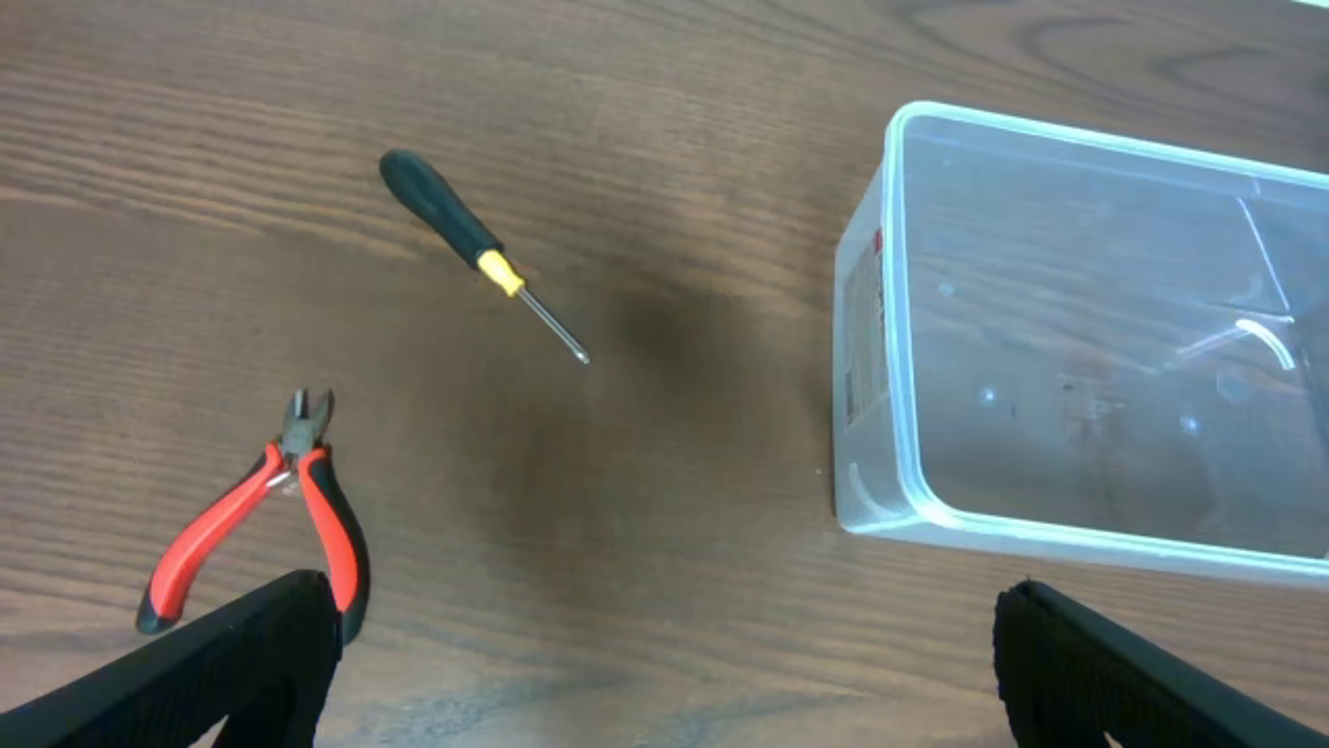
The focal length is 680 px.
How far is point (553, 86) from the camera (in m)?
0.393
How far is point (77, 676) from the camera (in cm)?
25.4
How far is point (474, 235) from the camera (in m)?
0.340
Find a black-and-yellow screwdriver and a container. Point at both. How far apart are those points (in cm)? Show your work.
Black-and-yellow screwdriver: pixel (418, 183), depth ≈ 34.5 cm
Container: pixel (1082, 271), depth ≈ 39.3 cm
Gap across the image ≈ 37.3 cm
Depth gap = 39.3 − 34.5 = 4.8 cm
Distance = √(gap across the image² + depth gap²) = √(37.3² + 4.8²) = 37.6 cm
